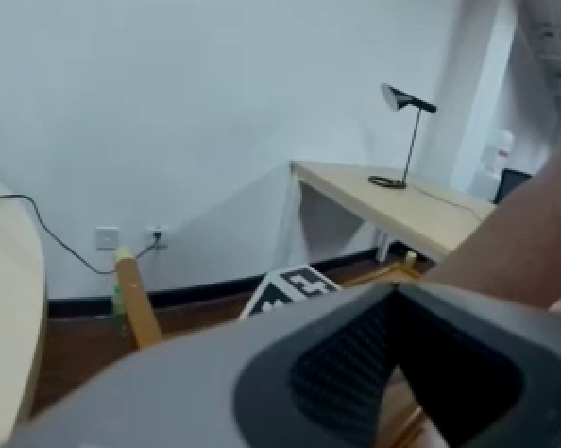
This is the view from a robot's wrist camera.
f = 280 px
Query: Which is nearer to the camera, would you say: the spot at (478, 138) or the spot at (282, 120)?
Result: The spot at (282, 120)
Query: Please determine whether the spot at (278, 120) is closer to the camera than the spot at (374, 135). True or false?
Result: True
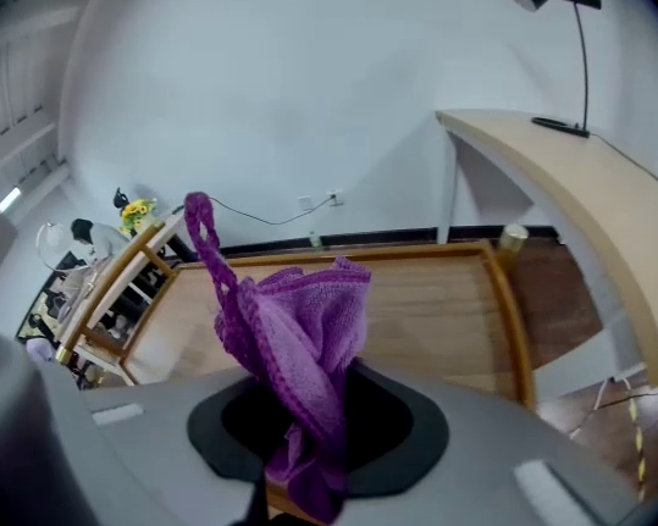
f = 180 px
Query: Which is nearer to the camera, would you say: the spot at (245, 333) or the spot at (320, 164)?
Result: The spot at (245, 333)
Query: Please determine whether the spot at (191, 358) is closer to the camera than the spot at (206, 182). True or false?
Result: True
